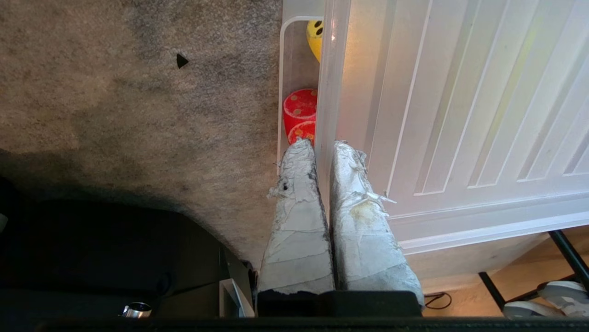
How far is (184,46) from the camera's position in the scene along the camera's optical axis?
0.906 feet

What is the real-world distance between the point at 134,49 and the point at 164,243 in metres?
0.25

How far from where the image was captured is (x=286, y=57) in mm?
292

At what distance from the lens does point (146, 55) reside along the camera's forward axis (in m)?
0.28

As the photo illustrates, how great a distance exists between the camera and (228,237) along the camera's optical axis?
0.60 meters

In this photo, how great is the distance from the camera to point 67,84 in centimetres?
29.3

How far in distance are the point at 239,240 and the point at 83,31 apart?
0.46 m

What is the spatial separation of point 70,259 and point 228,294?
28.1 cm

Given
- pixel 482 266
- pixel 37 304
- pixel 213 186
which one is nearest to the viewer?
pixel 37 304

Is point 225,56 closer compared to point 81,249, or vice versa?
point 225,56

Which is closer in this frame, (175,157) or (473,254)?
(175,157)

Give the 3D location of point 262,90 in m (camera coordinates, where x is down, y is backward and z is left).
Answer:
(-0.085, -0.325, 0.036)

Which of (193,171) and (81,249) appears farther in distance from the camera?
(193,171)

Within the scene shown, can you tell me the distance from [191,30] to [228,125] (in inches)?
4.72

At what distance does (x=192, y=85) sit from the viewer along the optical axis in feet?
1.02

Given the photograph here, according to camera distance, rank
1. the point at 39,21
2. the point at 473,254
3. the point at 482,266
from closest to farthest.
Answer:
the point at 39,21
the point at 473,254
the point at 482,266

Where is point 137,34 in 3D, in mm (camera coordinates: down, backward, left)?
(-120, -263, 142)

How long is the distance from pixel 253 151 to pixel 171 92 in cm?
13.0

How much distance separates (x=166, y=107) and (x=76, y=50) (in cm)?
9.3

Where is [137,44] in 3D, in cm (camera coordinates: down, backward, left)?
(-11.4, -26.9, 14.5)

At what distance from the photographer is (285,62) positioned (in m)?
0.30

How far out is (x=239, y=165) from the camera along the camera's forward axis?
1.389ft

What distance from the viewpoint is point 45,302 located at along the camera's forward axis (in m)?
0.27
